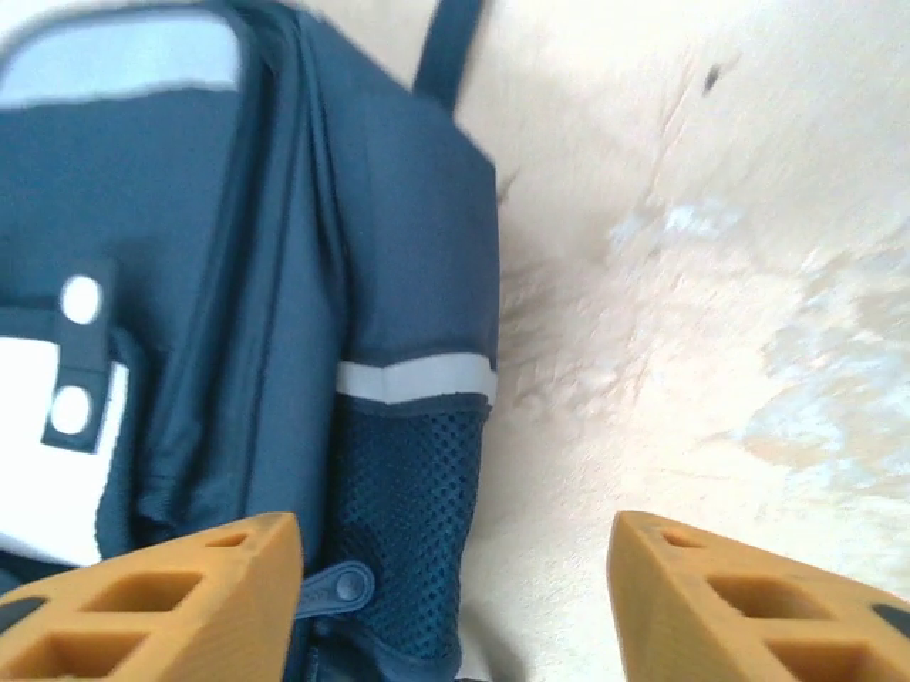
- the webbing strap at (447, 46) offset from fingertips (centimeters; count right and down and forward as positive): -0.5, -7.7, +21.4
